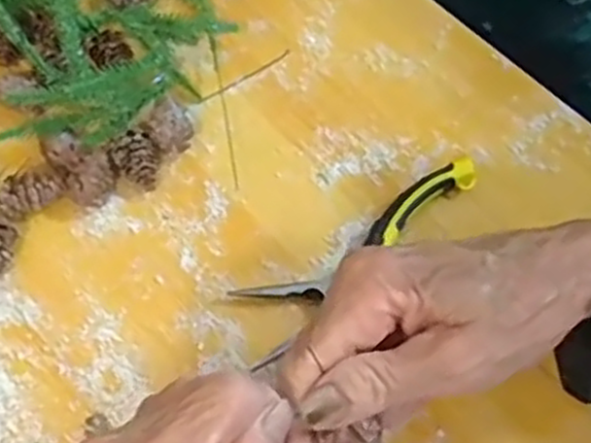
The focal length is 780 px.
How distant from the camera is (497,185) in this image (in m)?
0.429

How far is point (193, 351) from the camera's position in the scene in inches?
15.64

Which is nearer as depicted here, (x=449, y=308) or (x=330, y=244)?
(x=449, y=308)

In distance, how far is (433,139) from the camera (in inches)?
17.51

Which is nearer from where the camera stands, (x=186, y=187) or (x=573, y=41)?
(x=186, y=187)

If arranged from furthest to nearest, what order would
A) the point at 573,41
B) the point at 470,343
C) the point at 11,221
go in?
the point at 573,41
the point at 11,221
the point at 470,343

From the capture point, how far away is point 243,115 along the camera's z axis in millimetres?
444

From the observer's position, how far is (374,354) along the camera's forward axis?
27.5 centimetres

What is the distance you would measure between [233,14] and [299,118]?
0.276ft

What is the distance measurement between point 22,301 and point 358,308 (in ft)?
0.686

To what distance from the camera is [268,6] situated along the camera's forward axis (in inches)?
18.76

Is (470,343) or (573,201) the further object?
(573,201)

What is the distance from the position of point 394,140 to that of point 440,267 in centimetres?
17.5

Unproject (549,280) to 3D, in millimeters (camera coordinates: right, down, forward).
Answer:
(89, 20, 274)

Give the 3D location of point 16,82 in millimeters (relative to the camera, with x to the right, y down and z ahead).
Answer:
(-157, -78, 433)

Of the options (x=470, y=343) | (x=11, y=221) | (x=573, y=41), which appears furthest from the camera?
(x=573, y=41)

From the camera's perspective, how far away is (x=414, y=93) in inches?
17.90

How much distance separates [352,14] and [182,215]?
16.3 cm

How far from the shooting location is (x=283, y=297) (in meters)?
0.402

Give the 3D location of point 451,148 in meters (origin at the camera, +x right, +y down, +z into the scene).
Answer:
(0.088, -0.042, 0.440)

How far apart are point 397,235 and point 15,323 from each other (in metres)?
0.202

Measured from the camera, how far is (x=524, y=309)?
0.269 m

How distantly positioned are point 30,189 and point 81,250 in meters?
0.041
